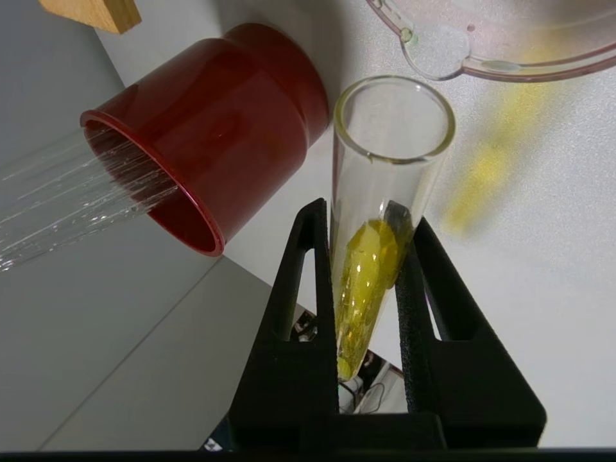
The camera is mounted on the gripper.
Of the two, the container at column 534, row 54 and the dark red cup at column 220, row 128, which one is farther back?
dark red cup
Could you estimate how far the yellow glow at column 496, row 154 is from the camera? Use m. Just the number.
0.168
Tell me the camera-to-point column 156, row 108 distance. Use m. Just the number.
0.160
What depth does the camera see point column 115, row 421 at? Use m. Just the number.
0.551
